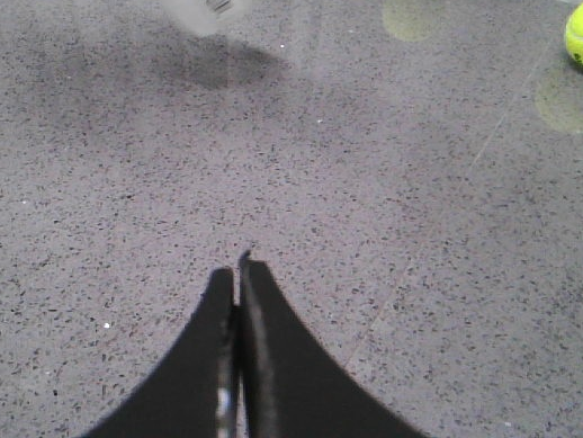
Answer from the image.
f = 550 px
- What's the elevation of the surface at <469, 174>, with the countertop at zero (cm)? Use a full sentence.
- Relative to the countertop, the height of the surface at <469, 174> is 0.0 cm.
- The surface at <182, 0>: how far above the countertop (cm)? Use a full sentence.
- Relative to the countertop, the height of the surface at <182, 0> is 7.1 cm.
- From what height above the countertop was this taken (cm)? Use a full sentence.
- The camera is 25.9 cm above the countertop.
